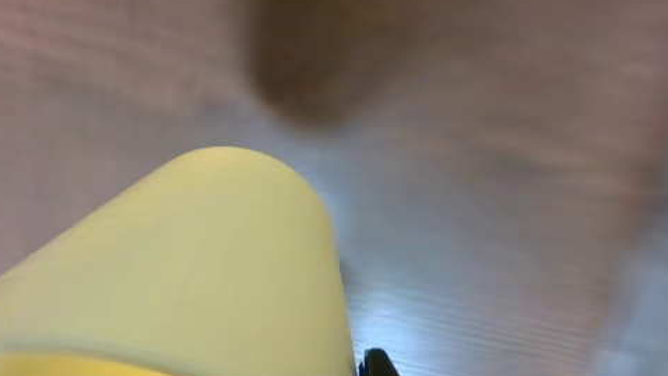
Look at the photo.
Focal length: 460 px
- shallower of the spot at pixel [549, 21] and the spot at pixel [526, 368]: The spot at pixel [549, 21].
- distance from the spot at pixel [577, 280] to the spot at pixel [549, 21]: 12.6 centimeters.
- straight-line distance the spot at pixel [424, 287] to the spot at pixel [53, 196]: 19.3 centimeters.
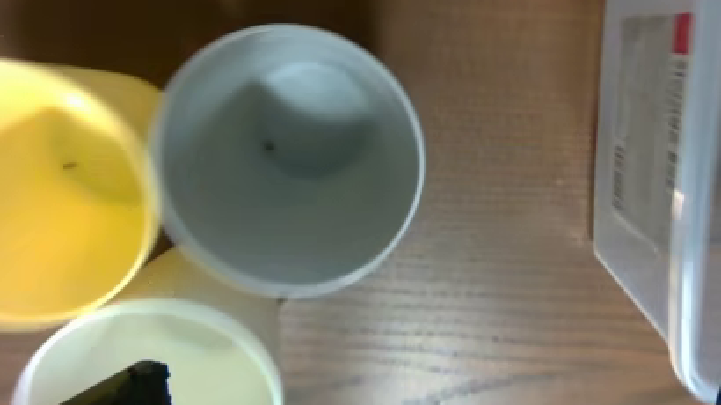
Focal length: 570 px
- shallower of the spot at pixel [113, 67] and the spot at pixel [192, 196]: The spot at pixel [192, 196].
- distance from the spot at pixel [470, 268] to the spot at pixel [44, 55]: 19.8 centimeters.
- straight-line distance the spot at pixel [551, 117] to the spot at pixel [301, 81]: 11.0 centimeters.
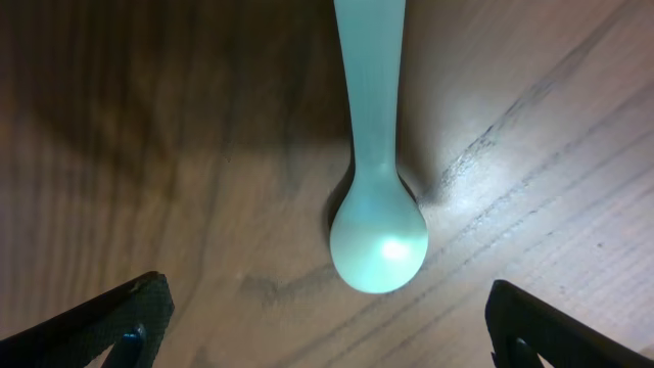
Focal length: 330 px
- shallower of the spot at pixel [208, 327] and the spot at pixel [337, 95]: The spot at pixel [337, 95].
- distance from the spot at pixel [422, 200] to the spot at pixel [311, 16]: 6.9 centimeters.
- straight-line distance the spot at pixel [487, 25] to the spot at pixel [393, 166]: 4.7 centimeters.
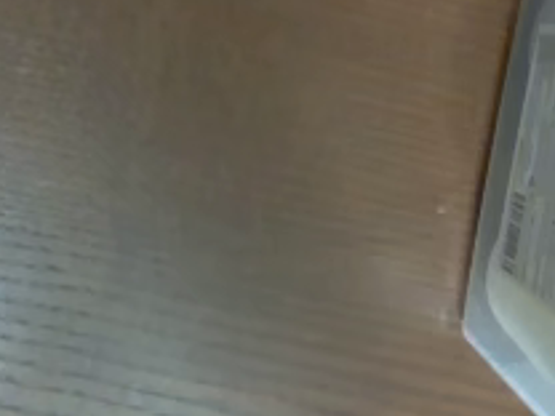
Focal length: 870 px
- shallower of the spot at pixel [436, 350] and the spot at pixel [1, 100]: The spot at pixel [1, 100].
- distance from the spot at pixel [265, 270] to the spot at pixel [294, 356]: 3.4 centimeters.
- straight-line distance the spot at pixel [153, 257] to the spot at pixel [436, 350]: 11.0 centimeters.
